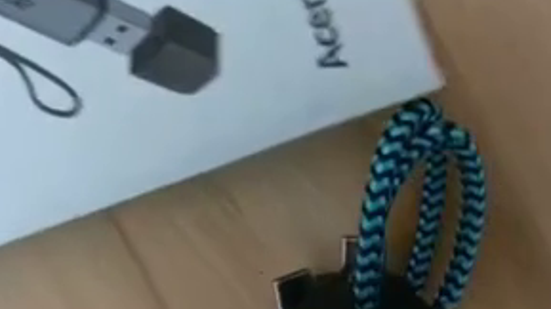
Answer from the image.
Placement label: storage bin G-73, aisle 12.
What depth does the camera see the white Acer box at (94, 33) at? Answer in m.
About 0.090 meters.
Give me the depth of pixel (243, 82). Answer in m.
About 0.086 meters.
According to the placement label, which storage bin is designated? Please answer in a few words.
Storage bin G-73
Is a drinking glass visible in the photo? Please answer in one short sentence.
No, a drinking glass is not visible in the photo.
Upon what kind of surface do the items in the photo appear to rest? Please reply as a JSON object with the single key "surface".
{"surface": "light brown wood-like surface"}
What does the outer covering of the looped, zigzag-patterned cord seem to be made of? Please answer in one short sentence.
It seems to be made of braided fabric.
